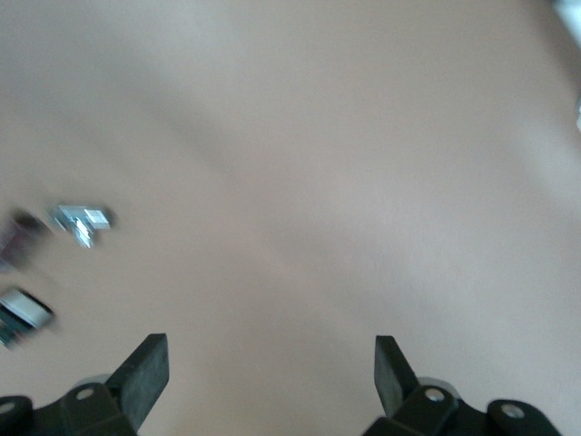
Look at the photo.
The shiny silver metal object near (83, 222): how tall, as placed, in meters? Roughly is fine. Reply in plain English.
As it sits, the shiny silver metal object near (83, 222) is 0.02m tall.
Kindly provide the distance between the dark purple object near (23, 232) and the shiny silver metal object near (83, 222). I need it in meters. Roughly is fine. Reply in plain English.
The Euclidean distance from the dark purple object near (23, 232) to the shiny silver metal object near (83, 222) measures 0.06m.
